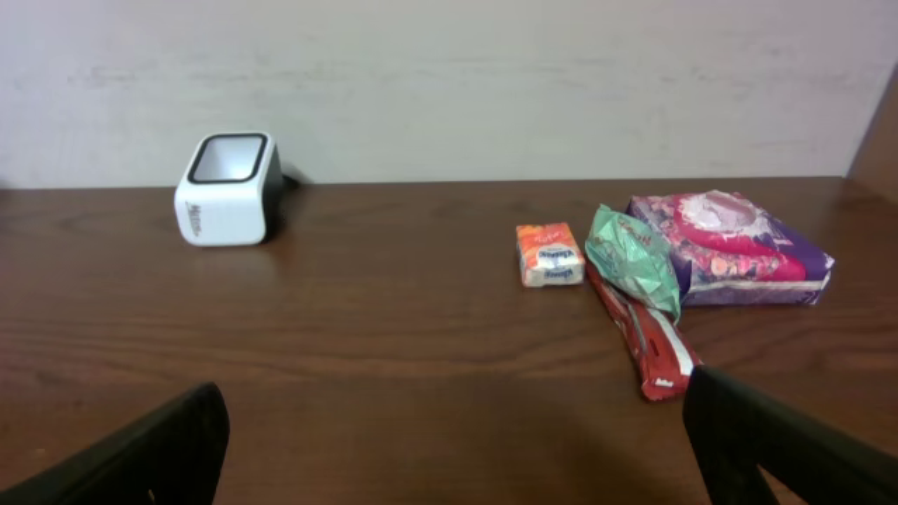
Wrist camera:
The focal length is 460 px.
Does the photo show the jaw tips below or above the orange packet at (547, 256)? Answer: below
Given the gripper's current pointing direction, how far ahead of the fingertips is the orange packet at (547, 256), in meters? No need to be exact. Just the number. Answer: 0.29
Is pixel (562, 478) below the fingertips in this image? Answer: yes
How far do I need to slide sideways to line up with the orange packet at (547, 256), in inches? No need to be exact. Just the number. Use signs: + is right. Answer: 3
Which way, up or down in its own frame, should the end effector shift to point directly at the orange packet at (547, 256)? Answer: down
